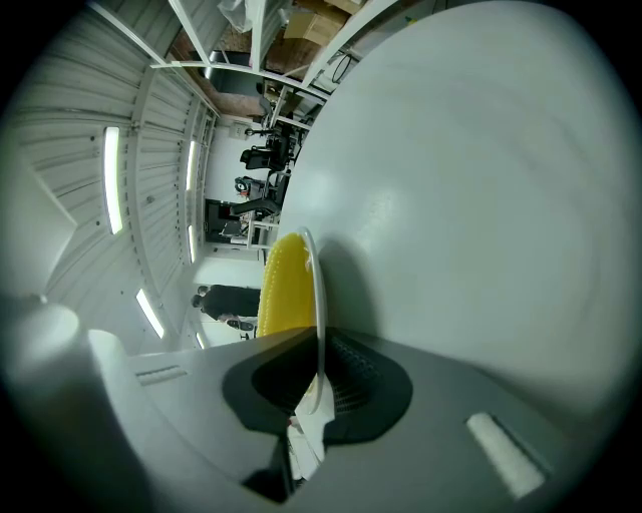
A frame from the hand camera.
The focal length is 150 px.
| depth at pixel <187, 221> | 327.5 cm |
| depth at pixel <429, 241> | 6.7 cm |
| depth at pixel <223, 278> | 402.6 cm |
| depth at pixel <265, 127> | 249.4 cm |
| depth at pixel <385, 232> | 9.2 cm |
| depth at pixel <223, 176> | 401.6 cm |
